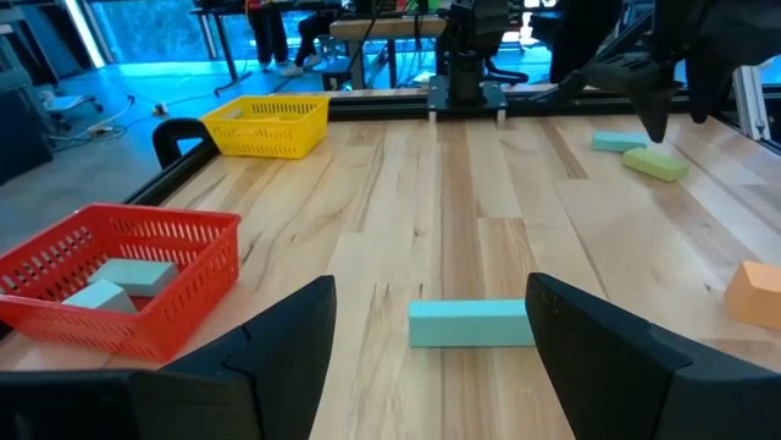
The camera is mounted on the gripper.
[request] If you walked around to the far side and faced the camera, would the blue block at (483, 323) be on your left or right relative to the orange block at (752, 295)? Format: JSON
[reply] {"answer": "right"}
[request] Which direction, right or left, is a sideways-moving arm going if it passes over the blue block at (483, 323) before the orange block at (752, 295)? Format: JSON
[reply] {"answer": "right"}
